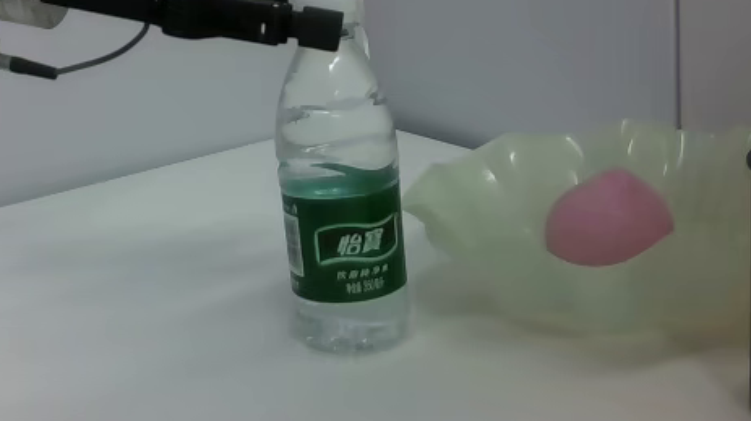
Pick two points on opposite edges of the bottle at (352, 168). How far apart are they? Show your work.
True size ≈ 5.7 cm
Edges: (279, 176), (397, 164)
Size in the image = √((397 − 279)² + (176 − 164)²) = 119 px
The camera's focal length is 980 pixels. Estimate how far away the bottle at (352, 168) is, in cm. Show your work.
Distance from the camera = focal length × true size / size in the image = 980 × 5.7 / 119 = 46.9 cm
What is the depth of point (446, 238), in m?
0.52
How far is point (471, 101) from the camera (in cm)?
82.0
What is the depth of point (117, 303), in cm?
60.4
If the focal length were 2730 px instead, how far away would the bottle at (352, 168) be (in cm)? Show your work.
Distance from the camera = focal length × true size / size in the image = 2730 × 5.7 / 119 = 130.8 cm
